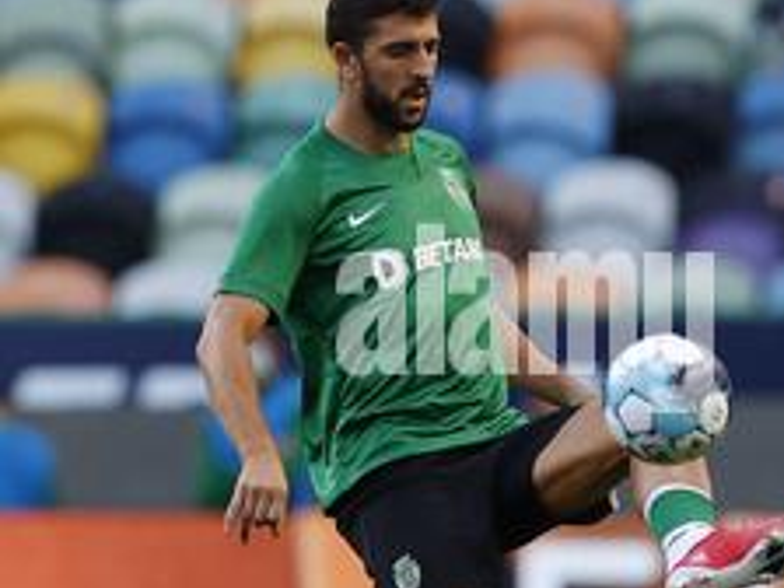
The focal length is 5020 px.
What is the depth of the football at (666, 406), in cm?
1064.8
